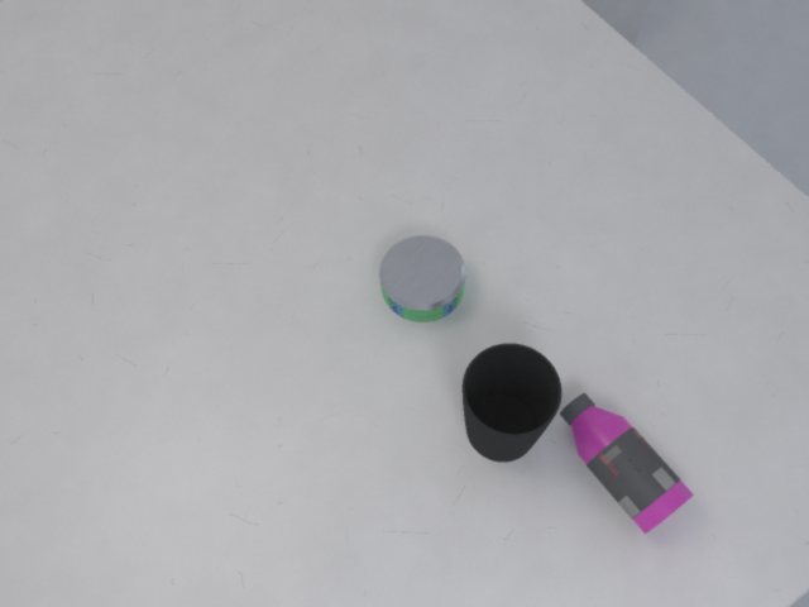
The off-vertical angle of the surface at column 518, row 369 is 4°.
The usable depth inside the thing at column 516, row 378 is 101 mm.
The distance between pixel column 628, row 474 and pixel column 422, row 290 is 249 mm.
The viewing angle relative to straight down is 27°.
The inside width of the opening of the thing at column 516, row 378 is 75 mm.
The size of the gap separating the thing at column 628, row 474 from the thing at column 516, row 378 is 16 mm.
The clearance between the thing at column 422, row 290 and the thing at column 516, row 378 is 87 mm.
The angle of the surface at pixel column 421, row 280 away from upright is 90°.
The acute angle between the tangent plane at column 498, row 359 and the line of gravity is 3°.
